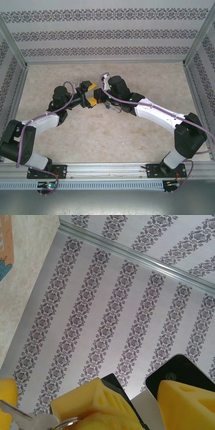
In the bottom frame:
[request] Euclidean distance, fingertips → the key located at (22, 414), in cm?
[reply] Around 3.5 centimeters to the key located at (22, 414).
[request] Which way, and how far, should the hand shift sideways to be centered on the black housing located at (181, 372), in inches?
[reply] 2.9 inches to the right, approximately.
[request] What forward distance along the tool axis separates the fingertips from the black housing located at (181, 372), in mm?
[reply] The black housing located at (181, 372) is 39 millimeters ahead.
